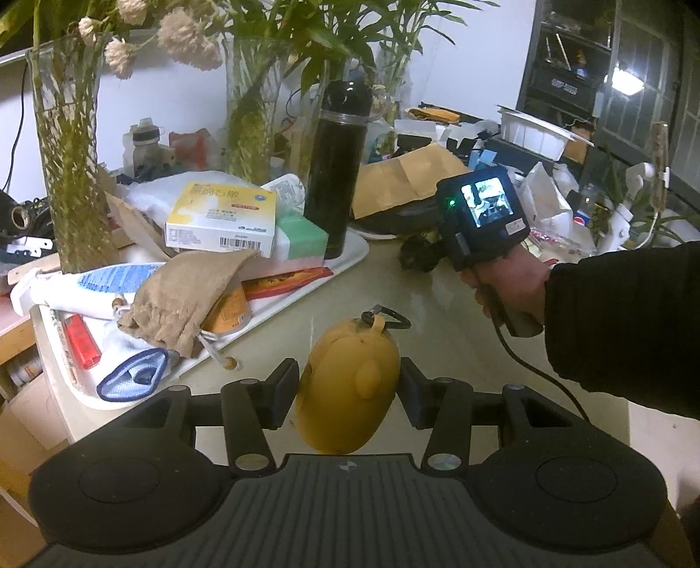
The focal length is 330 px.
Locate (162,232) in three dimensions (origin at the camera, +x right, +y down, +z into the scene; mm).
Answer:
(-203, -64, 314)

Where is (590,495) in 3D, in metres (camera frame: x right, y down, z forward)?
(0.047, 0.040, 0.040)

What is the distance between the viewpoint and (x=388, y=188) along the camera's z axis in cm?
46.7

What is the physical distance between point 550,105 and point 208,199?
1416 millimetres

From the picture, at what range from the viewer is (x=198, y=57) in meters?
0.12

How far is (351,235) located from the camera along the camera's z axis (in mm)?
495

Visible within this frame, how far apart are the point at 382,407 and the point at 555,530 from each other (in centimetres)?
9.4

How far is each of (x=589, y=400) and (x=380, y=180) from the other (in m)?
0.43

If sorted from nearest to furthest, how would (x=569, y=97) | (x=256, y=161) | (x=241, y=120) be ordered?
(x=241, y=120) → (x=256, y=161) → (x=569, y=97)

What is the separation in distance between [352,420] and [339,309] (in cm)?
25.2

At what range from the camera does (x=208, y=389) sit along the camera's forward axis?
0.25m

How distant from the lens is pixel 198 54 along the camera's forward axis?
0.11 m

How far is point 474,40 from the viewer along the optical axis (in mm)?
1031

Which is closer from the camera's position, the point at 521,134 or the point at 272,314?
the point at 272,314

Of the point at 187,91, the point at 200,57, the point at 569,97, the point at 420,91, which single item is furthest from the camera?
the point at 420,91

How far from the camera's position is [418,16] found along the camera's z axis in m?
0.58

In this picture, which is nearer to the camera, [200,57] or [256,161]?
[200,57]

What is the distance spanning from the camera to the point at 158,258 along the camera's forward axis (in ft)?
1.04

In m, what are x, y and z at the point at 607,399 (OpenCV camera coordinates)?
(0.337, 0.141, 0.303)

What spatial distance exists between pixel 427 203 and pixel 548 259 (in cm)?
26.6

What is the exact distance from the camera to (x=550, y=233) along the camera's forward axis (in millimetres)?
638

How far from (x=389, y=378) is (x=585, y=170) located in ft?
4.79

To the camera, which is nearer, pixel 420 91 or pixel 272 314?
pixel 272 314
